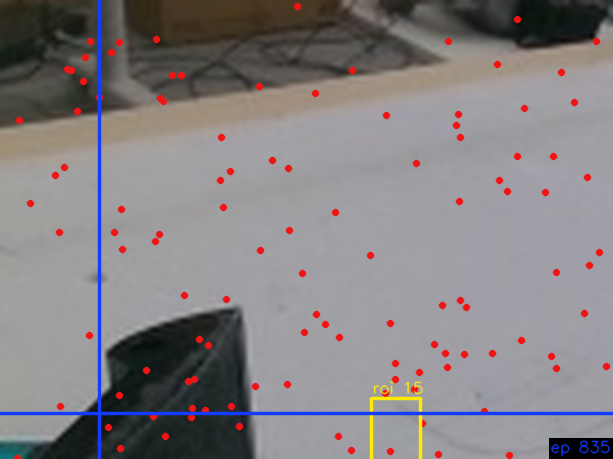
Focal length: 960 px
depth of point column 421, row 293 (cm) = 31.7
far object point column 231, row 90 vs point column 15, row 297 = point column 231, row 90
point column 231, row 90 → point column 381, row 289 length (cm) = 195.2
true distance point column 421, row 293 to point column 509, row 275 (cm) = 3.5
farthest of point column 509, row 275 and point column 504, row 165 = point column 504, row 165
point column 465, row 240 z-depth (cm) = 35.1
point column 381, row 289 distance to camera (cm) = 31.8
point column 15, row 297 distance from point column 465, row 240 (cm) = 15.0
